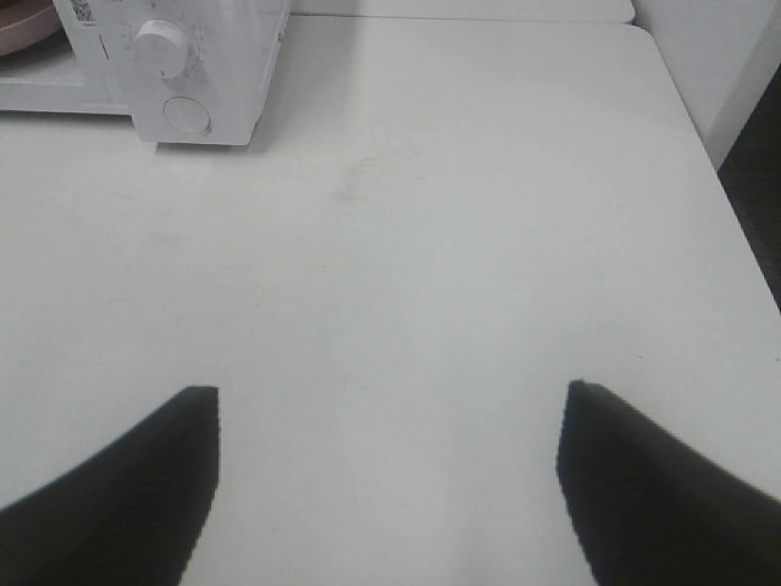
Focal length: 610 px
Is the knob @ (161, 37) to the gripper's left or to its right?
Left.
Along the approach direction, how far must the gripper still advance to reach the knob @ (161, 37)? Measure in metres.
Approximately 0.35m.
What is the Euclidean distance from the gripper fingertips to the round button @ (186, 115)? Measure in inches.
Approximately 17in.
